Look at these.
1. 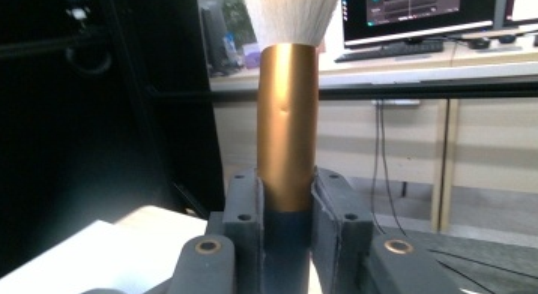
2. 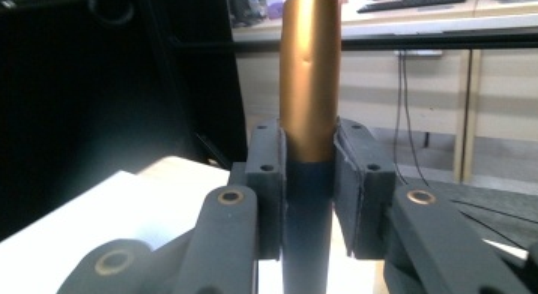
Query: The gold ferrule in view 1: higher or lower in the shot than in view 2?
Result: lower
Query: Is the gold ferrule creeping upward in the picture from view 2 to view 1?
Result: no
